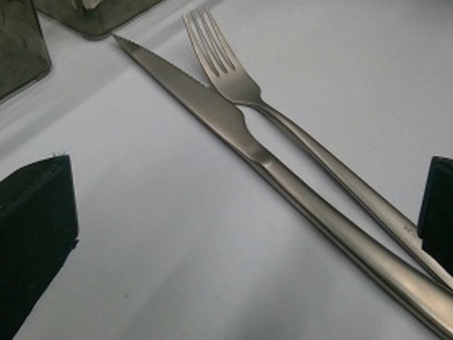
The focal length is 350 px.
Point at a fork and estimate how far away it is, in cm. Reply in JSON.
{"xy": [234, 83], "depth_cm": 20.0}
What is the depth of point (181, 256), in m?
0.14
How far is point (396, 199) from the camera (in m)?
0.16
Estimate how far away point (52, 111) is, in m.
0.18
